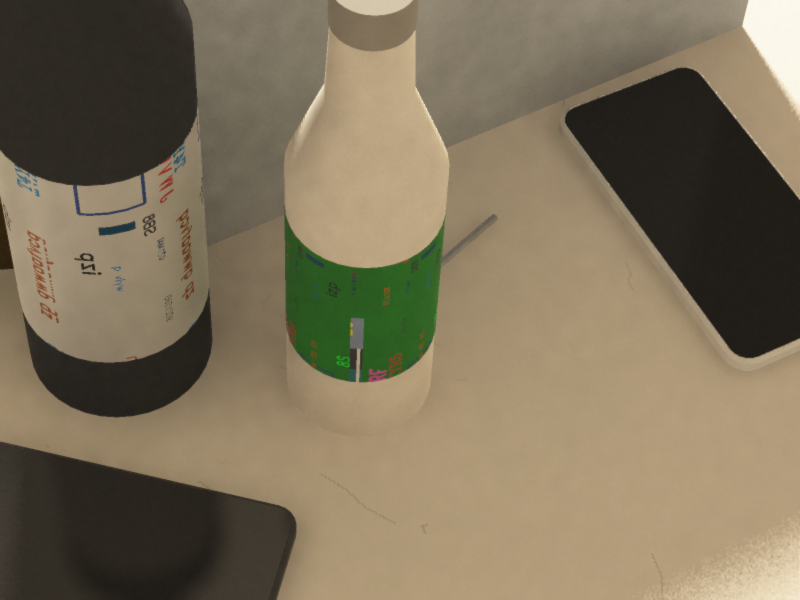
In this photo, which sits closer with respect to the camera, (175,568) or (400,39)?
(400,39)

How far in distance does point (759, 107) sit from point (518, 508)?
246 mm

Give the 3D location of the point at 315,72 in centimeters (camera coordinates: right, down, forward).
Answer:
(-3.5, -9.3, 85.3)

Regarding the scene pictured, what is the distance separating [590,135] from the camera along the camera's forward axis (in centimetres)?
94.0

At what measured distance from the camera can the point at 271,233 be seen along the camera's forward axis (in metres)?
0.911

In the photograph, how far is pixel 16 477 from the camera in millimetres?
824

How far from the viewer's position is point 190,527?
814mm

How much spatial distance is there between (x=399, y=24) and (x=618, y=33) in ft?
0.933

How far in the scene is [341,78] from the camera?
0.703 metres

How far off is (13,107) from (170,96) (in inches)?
2.10

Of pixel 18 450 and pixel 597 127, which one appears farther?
pixel 597 127

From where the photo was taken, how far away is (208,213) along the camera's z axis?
88.8cm

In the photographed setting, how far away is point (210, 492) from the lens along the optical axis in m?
0.824

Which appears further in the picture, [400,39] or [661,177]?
[661,177]

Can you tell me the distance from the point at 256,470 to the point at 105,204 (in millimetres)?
151

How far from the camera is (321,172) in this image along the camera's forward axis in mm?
733

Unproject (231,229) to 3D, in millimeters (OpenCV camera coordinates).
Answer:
(-73, -31, 905)
